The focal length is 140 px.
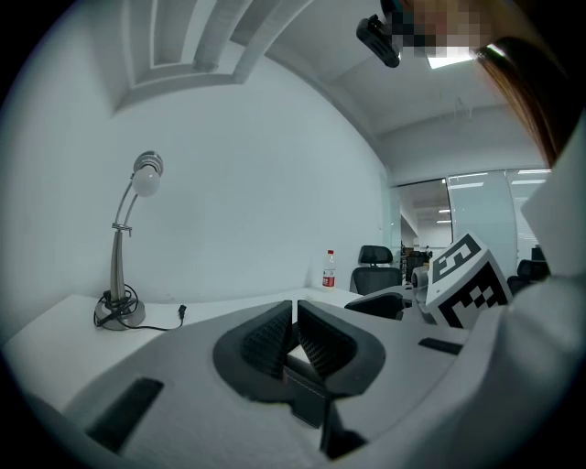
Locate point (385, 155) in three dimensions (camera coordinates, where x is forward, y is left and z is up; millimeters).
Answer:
(2237, -1818, 1555)

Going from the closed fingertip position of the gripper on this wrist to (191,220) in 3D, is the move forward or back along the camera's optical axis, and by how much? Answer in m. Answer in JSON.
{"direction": "forward", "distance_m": 0.325}

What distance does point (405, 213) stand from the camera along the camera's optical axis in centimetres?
343.4

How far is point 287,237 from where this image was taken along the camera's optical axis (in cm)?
69.6

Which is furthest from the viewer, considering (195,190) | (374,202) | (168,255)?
(374,202)

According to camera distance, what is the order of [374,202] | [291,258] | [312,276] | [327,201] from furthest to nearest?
[374,202]
[327,201]
[312,276]
[291,258]

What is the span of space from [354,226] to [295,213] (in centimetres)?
65.1

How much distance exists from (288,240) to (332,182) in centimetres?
56.8

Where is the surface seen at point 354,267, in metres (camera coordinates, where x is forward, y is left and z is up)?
(1.124, -0.524, -0.292)

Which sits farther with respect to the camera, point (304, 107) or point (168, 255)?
point (304, 107)

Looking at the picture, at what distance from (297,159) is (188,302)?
86.5 cm

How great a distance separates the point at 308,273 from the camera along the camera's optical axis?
0.778 metres

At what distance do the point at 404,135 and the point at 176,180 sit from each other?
138.71 inches

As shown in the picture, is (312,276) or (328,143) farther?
(328,143)

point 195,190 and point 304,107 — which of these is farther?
point 304,107

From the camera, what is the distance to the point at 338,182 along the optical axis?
3.266 feet

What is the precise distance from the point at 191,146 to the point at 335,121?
1231 millimetres

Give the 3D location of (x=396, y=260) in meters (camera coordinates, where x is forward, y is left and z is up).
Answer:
(1.805, -1.561, -0.415)

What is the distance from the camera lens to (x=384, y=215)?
1685 millimetres

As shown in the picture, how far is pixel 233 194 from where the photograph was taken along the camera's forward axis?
0.530 metres

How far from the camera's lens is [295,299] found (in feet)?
1.903

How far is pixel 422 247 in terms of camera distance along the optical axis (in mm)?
4381

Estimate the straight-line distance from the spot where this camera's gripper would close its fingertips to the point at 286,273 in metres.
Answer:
0.594

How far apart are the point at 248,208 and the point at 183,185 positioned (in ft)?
0.892

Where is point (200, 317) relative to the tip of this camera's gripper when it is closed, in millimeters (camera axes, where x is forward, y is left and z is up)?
(222, 289, -200)

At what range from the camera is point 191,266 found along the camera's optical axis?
0.430m

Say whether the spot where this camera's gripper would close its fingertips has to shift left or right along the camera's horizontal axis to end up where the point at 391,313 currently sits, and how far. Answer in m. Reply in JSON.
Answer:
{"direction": "right", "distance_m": 0.128}
